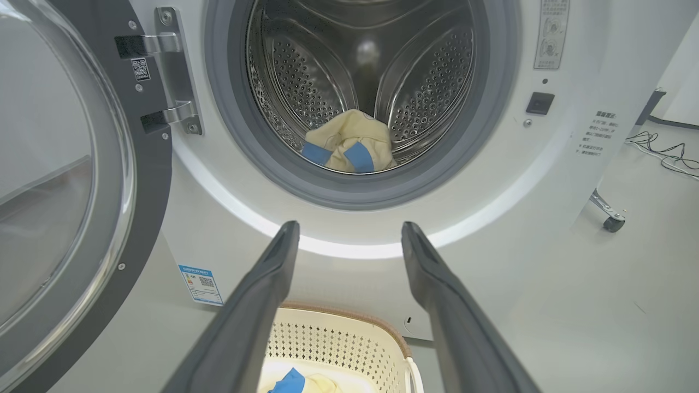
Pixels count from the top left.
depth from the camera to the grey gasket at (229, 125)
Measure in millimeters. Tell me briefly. Approximately 334 millimetres.
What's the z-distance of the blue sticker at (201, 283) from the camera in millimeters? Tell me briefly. 502 millimetres or so.
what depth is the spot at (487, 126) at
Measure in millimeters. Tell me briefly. 298 millimetres or so.
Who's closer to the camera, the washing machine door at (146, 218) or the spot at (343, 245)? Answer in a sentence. The washing machine door at (146, 218) is nearer.
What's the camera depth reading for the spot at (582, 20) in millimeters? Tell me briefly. 231 millimetres or so.
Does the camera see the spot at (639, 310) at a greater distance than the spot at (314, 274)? Yes
